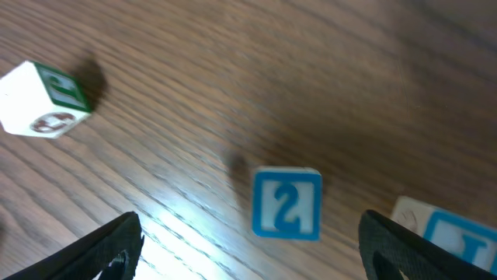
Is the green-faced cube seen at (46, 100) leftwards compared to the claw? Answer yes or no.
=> Yes.
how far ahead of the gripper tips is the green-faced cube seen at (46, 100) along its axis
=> About 5.8 cm.
